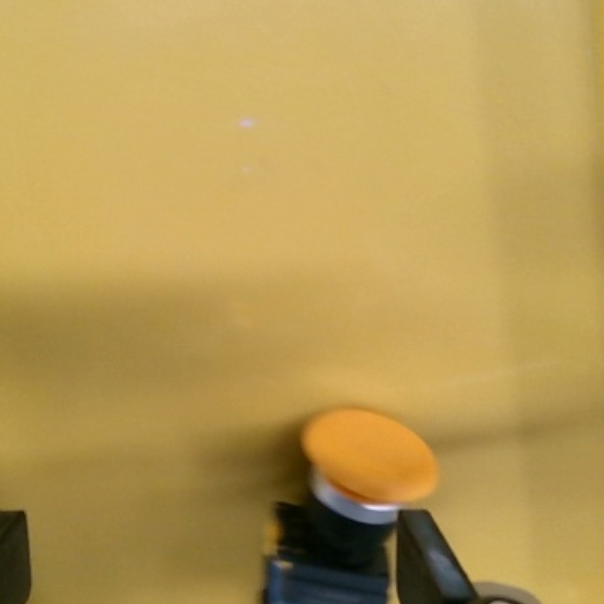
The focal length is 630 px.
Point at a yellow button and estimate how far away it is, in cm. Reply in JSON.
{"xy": [364, 453], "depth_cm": 18.6}
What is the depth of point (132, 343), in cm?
19.7
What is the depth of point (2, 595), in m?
0.14
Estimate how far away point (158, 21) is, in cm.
16.8
